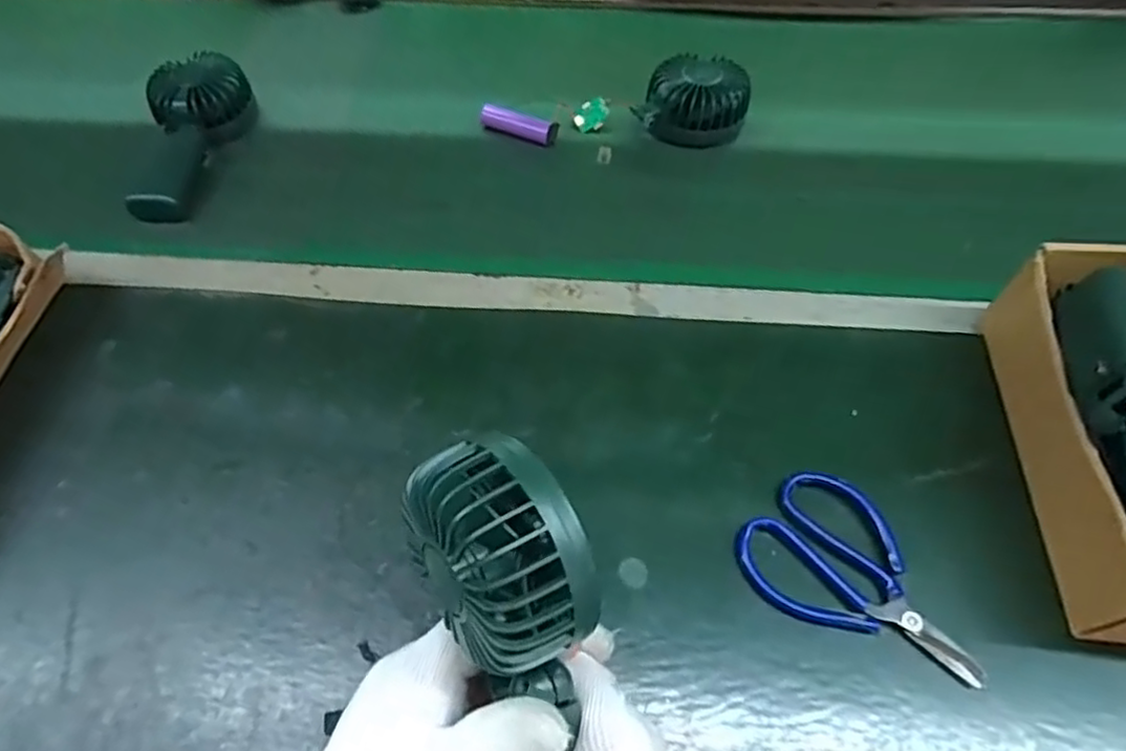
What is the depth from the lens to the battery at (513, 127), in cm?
60.3
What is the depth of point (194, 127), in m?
0.564
